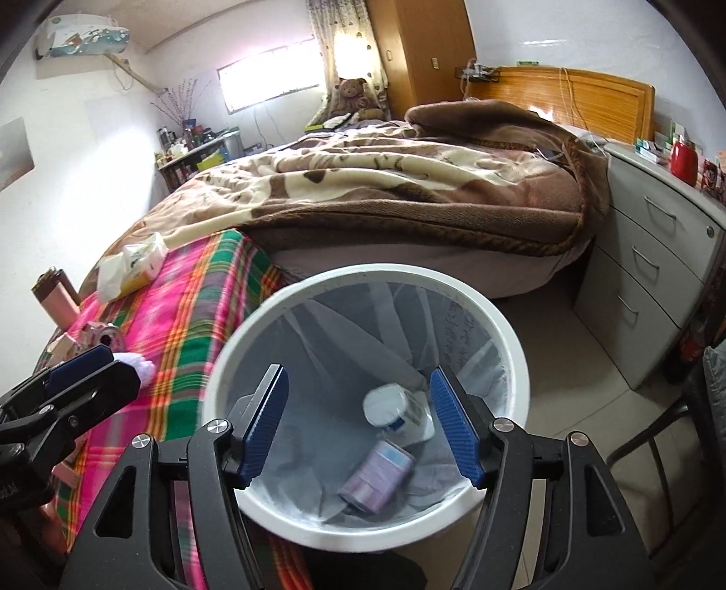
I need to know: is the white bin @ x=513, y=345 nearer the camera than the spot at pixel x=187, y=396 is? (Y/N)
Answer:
Y.
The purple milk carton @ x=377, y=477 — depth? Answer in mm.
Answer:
Roughly 207 mm from the viewpoint.
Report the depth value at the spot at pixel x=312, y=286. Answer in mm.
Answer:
It's 272 mm away.
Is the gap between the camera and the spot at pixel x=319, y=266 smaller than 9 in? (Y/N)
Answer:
N.
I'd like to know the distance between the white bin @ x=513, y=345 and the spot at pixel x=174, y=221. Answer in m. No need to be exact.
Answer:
Best guess: 1.01 m.
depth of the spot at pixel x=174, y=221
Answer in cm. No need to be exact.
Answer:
Somewhere near 79 cm.
